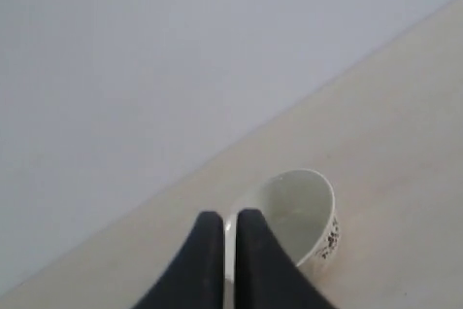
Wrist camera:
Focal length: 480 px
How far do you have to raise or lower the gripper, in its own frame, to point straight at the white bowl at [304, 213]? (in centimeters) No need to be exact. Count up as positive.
-19
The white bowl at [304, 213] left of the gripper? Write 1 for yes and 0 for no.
0
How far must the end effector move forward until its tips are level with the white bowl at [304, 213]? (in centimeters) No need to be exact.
31
